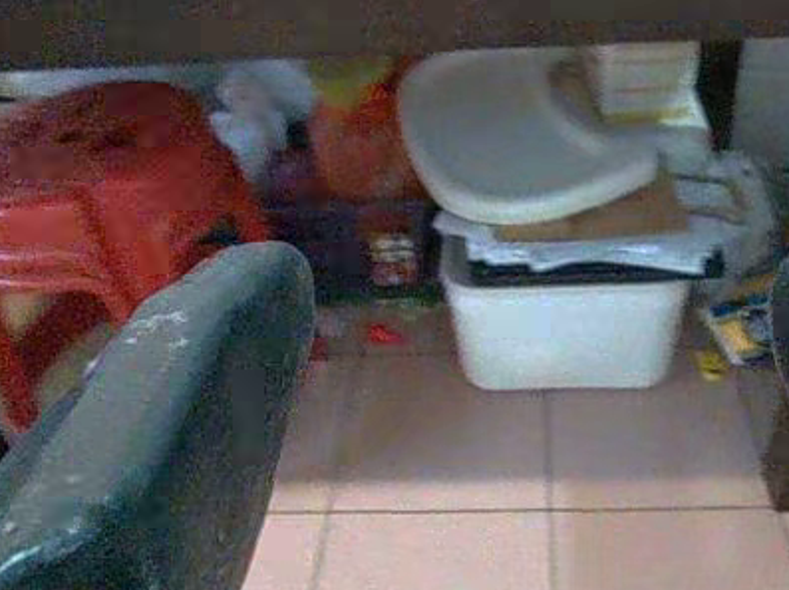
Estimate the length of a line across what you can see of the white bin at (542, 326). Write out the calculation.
Real size ≈ 30.2 cm
Edges: (451, 309), (673, 351)
Size in pixels = √((673 - 451)² + (351 - 309)²) = 226 px
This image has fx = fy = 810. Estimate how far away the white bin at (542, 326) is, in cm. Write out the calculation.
Distance from the camera = focal length · real size / size in pixels = 810 · 30.2 / 226 = 108.2 cm
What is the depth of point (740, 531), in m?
0.950
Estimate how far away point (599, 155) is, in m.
1.055
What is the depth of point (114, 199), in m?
0.798
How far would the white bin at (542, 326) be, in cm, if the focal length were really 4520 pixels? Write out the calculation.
Distance from the camera = focal length · real size / size in pixels = 4520 · 30.2 / 226 = 604.0 cm
